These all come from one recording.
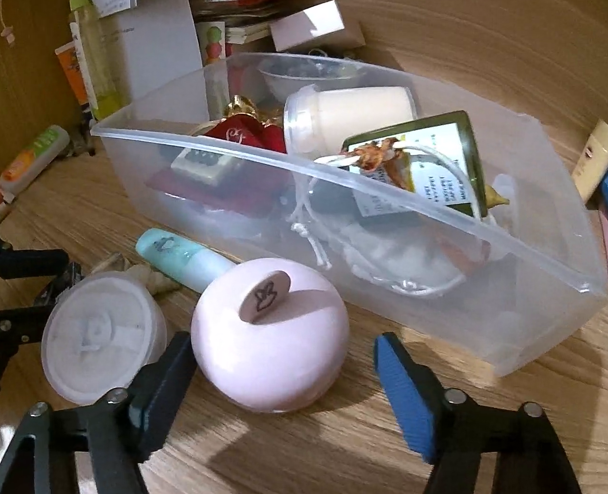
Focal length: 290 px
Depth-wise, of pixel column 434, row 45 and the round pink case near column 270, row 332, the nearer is the round pink case near column 270, row 332.
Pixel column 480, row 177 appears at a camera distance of 82 millimeters.
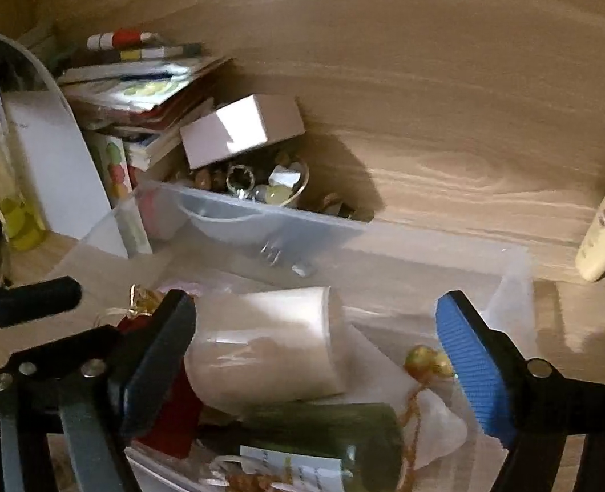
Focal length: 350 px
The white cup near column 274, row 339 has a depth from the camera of 150 millimeters.
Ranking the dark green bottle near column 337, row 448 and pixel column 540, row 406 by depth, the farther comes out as the dark green bottle near column 337, row 448.
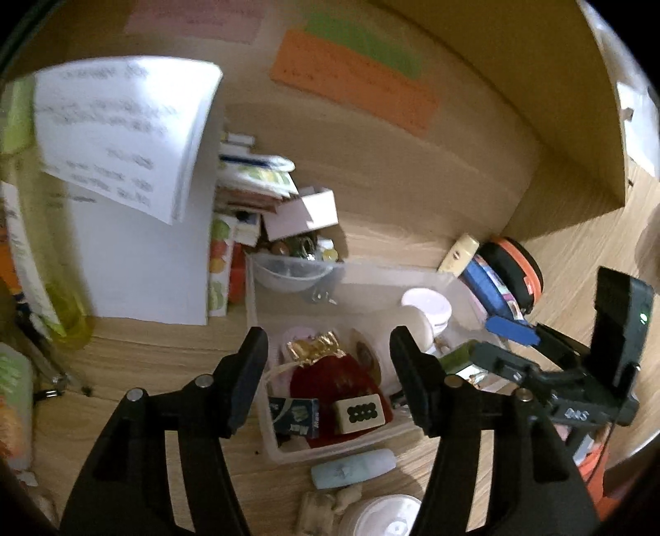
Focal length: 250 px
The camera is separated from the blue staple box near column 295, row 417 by 144 millimeters.
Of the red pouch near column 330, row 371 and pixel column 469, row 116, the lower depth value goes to the red pouch near column 330, row 371.
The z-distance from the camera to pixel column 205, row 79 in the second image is 262 millimeters.
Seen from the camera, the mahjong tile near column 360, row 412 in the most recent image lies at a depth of 151 millimeters.
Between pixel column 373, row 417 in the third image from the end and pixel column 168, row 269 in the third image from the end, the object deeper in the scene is pixel column 168, row 269 in the third image from the end.
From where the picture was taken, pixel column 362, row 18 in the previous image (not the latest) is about 212 millimeters away.
